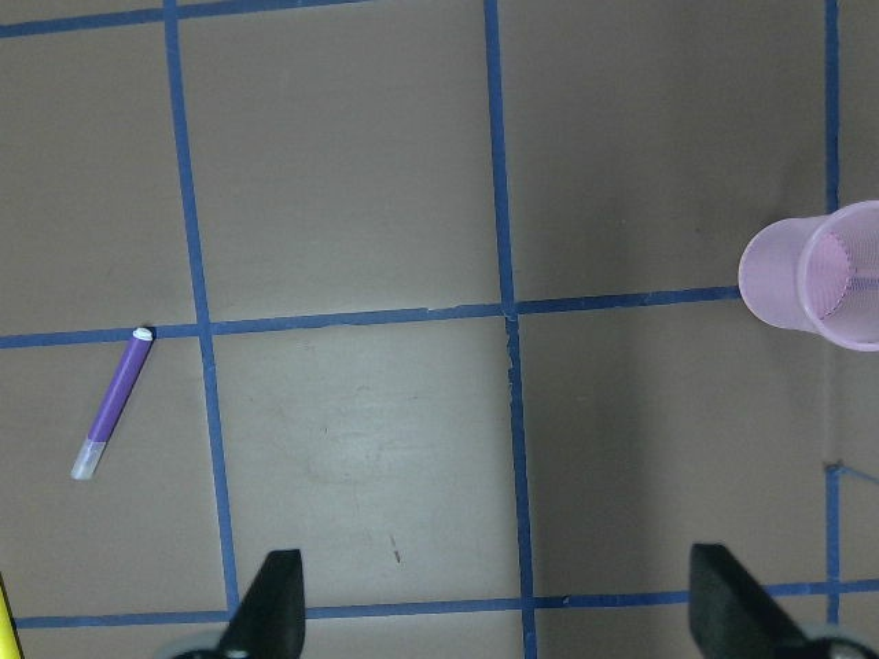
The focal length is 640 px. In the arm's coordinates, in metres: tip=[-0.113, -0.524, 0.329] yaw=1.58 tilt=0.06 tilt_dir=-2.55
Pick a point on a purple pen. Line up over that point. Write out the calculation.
Purple pen: at (127, 374)
Where the gripper would land: (477, 378)
Gap right in the picture ≈ -0.272 m
Gap up in the picture ≈ 0.010 m
Picture right, in the arm's axes = (cos(yaw), sin(yaw)) = (cos(1.58), sin(1.58)) = (-0.009, 1.000)
Picture up, in the arm's axes = (-sin(yaw), cos(yaw)) = (-1.000, -0.009)
Move = gap right × picture right + gap up × picture up = -0.272 × (-0.009, 1.000) + 0.010 × (-1.000, -0.009) = (-0.008, -0.272) m
Target = tip + move = (-0.113, -0.524) + (-0.008, -0.272) = (-0.121, -0.796) m
Distance to move = √((-0.008)² + (-0.272)²) = 0.272 m
Lined up already (within 0.02 m)? 0.272 ≥ 0.02, so no
